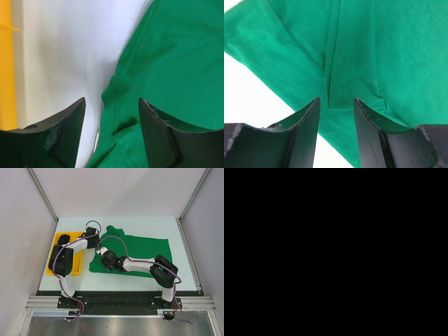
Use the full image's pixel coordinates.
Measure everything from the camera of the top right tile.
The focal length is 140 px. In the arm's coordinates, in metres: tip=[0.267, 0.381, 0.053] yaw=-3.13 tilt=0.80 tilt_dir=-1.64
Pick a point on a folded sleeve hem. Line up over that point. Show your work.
Folded sleeve hem: pixel (338, 94)
Spot straight below the gripper: (335, 95)
Offset right in the image ≈ 0.004 m
Offset up in the image ≈ 0.002 m
Image right, in the arm's axes = (cos(yaw), sin(yaw)) = (cos(-3.13), sin(-3.13)) = (-1.000, -0.012)
Image up, in the arm's axes = (-sin(yaw), cos(yaw)) = (0.012, -1.000)
Move = offset right × image right + offset up × image up = 0.004 × (-1.000, -0.012) + 0.002 × (0.012, -1.000) = (-0.004, -0.002) m
Goal = tip + move = (0.267, 0.381) + (-0.004, -0.002) = (0.263, 0.379) m
Length of the move = √((-0.004)² + (-0.002)²) = 0.004 m
Already lined up (within 0.02 m)? 0.004 < 0.02, so yes
